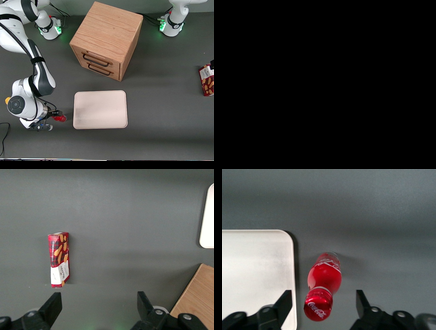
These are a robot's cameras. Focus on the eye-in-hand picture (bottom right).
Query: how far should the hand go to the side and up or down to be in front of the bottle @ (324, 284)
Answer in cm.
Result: Go 0.3 centimetres right and 1.8 centimetres up.
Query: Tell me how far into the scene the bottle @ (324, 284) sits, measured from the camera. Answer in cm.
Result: Its depth is about 13.8 centimetres.
